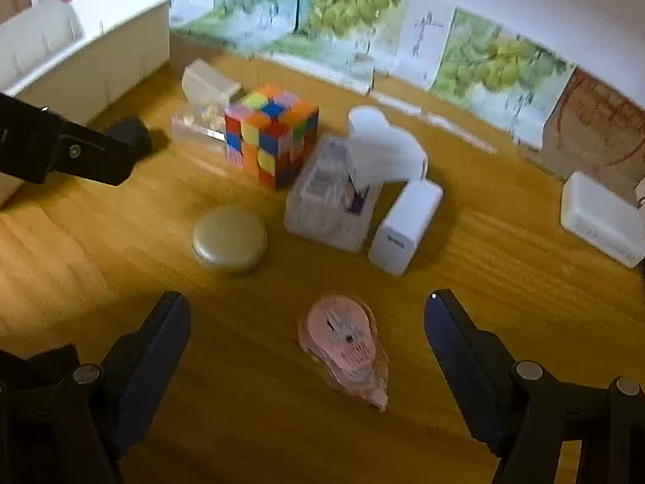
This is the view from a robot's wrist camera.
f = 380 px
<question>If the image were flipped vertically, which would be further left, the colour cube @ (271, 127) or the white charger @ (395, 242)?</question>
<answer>the colour cube</answer>
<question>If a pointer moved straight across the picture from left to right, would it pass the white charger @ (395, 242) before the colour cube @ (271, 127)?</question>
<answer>no</answer>
